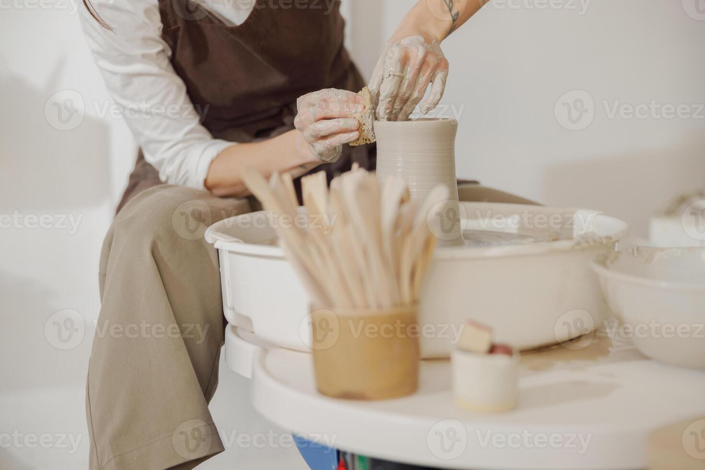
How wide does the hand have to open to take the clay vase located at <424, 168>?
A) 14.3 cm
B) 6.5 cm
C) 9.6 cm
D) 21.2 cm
C) 9.6 cm
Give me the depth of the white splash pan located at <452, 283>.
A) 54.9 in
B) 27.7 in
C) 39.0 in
C) 39.0 in
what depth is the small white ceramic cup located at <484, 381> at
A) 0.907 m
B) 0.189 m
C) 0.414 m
A) 0.907 m
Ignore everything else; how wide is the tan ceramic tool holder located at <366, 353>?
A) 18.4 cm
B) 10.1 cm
B) 10.1 cm
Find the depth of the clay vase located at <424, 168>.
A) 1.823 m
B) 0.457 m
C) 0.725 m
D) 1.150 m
D) 1.150 m
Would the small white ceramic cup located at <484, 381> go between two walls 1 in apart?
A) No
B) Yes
A) No
